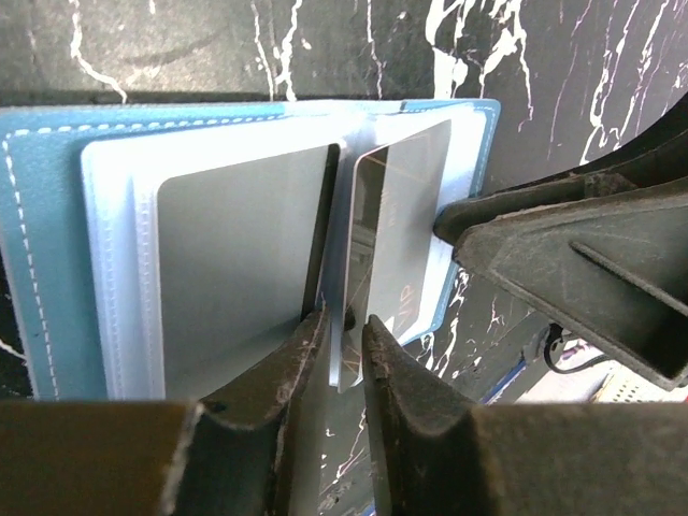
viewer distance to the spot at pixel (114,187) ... 8.7 centimetres.
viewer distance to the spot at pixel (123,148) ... 8.6 centimetres.
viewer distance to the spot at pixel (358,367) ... 16.3 centimetres.
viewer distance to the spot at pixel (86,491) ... 3.0 centimetres.
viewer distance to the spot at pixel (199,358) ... 11.9 centimetres.
